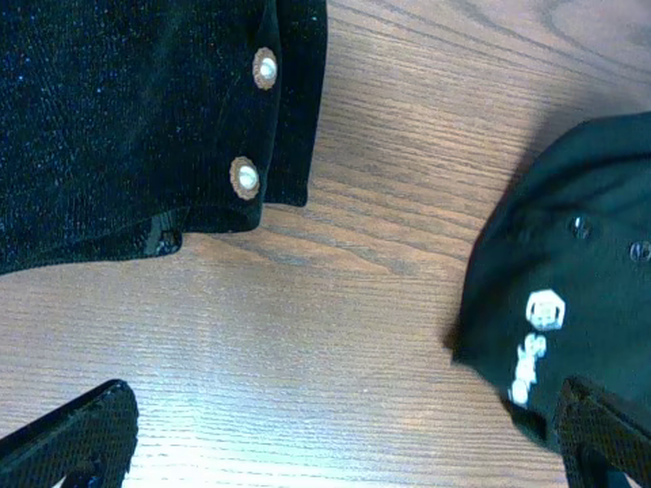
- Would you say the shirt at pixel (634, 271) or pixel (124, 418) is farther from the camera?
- the shirt at pixel (634, 271)
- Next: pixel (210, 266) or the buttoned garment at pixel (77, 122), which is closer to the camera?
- the buttoned garment at pixel (77, 122)
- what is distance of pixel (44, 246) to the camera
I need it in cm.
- 24.1 cm
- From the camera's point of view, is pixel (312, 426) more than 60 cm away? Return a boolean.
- false
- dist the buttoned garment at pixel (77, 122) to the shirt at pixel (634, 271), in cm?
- 35.6 cm
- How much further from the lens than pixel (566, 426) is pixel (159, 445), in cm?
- 18.7 cm
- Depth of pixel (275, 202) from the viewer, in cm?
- 31.0 cm
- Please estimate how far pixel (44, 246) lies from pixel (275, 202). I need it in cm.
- 14.0 cm
